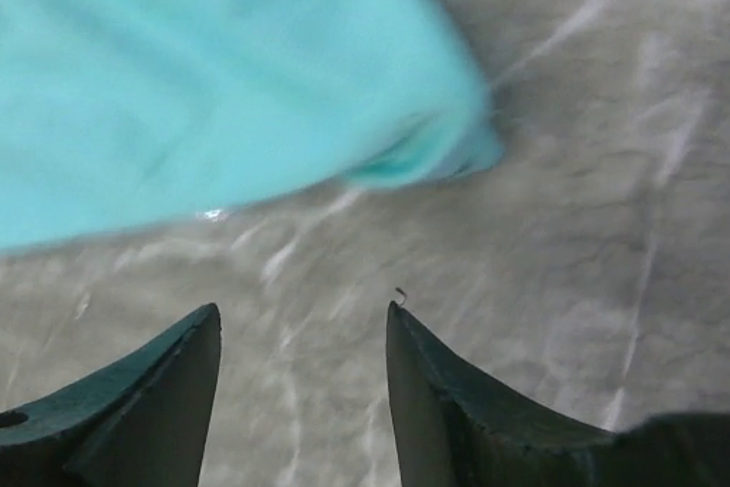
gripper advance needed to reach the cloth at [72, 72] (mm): 81
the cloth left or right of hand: left
